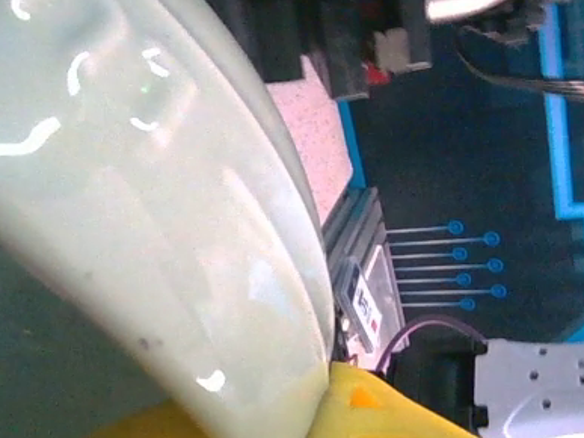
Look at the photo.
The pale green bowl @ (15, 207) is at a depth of 4.7cm.
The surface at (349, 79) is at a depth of 13.6cm.
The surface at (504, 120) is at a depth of 63.3cm.
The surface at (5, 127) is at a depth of 4.7cm.
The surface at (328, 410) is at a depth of 8.0cm.
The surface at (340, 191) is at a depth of 60.6cm.
